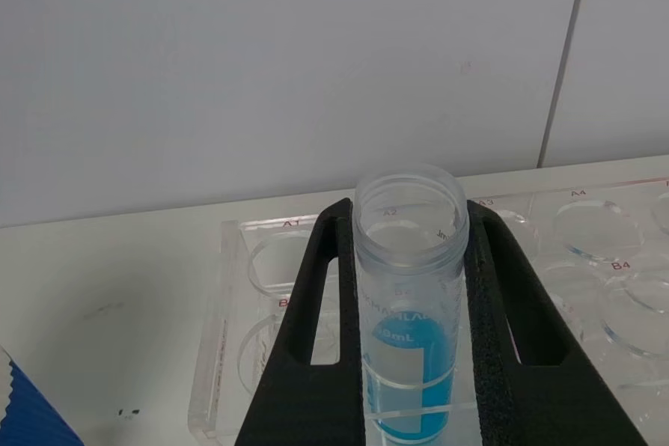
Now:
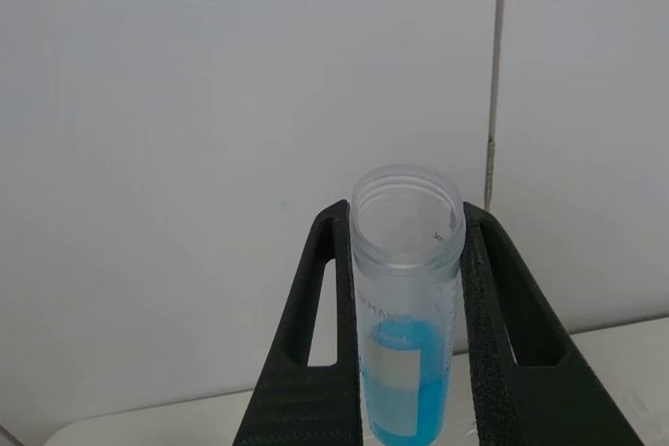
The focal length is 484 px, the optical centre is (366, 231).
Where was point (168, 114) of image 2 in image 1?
out of view
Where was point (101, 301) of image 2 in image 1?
[2, 13]
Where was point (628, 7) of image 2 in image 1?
out of view
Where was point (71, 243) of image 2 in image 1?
out of view
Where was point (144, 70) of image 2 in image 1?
out of view
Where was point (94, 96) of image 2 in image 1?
out of view
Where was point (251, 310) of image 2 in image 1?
[232, 56]
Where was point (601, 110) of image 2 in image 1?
out of view
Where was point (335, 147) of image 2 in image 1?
out of view
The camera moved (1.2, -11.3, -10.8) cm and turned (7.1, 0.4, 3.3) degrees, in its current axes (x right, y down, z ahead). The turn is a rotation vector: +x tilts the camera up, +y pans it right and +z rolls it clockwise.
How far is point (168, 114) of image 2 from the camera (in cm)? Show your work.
Same point in image 1: out of view, so can't triangulate
Depth by eye ≈ 25.7 cm
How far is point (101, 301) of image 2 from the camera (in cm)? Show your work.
Same point in image 1: (2, 13)
Lens distortion: small
With the camera's turn undone = (2, 13) rotated by (-7.1, -0.4, -3.3) degrees = (3, 101)
Parallax in y = 101 − 301 = -200 px
Pixels from centre = 101 − 231 = -130 px
Depth = (focal length × move down − pixels from centre × move ahead) ÷ parallax = (484 × (-11.3) − (-130) × (-10.8)) ÷ (-200) = (-5469.2 − 1404) ÷ (-200) = -6873.2 ÷ (-200) = 34.4 cm
